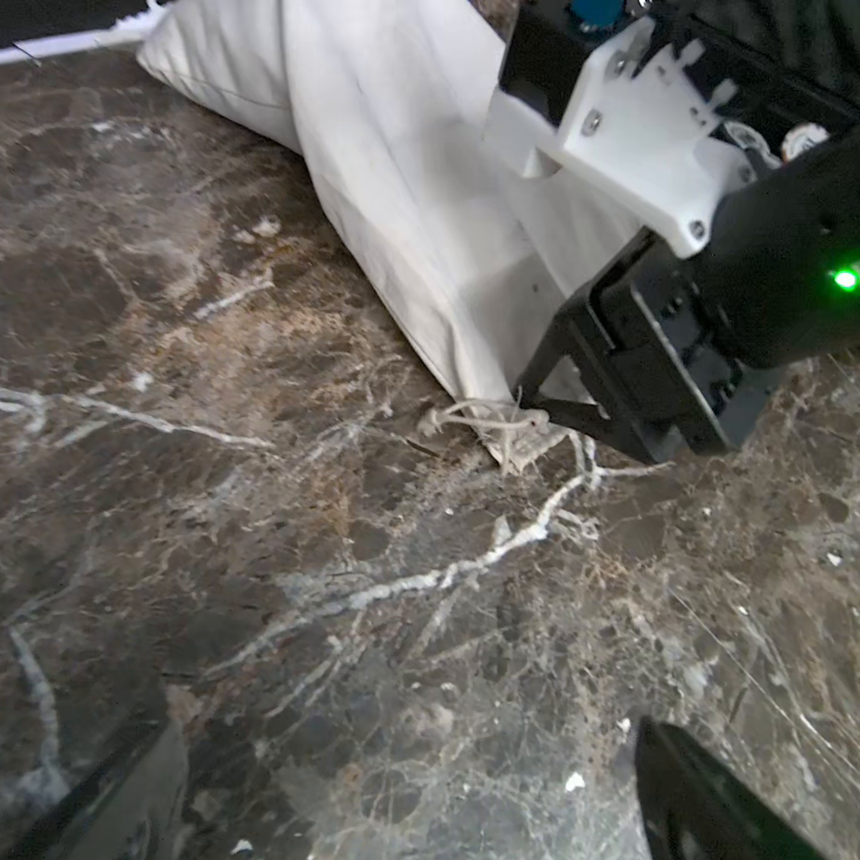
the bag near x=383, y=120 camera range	27.1 centimetres
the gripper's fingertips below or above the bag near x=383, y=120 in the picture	below
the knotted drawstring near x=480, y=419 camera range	25.0 centimetres
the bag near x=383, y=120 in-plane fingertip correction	left: 1.2 centimetres, up: 11.0 centimetres
